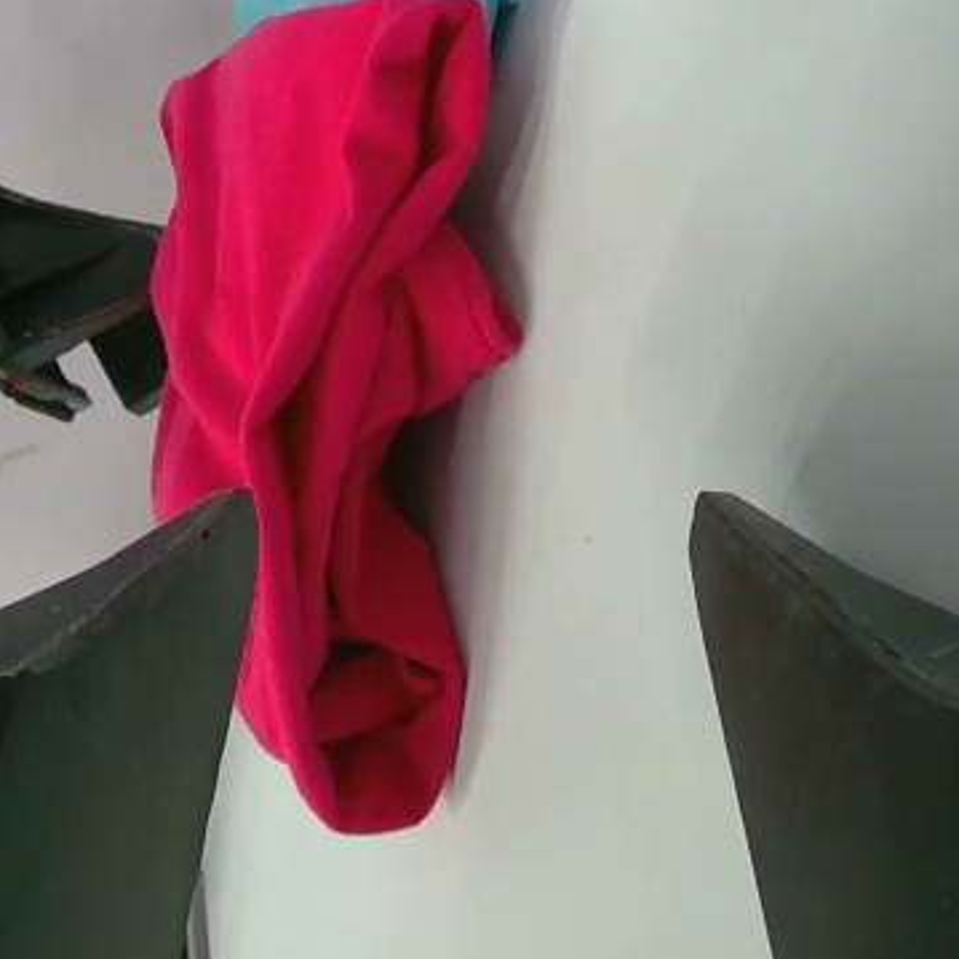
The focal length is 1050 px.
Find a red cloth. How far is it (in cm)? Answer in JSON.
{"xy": [327, 311], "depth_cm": 23.8}
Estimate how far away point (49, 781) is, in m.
0.081
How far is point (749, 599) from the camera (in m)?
0.119
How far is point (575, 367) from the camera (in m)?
0.215
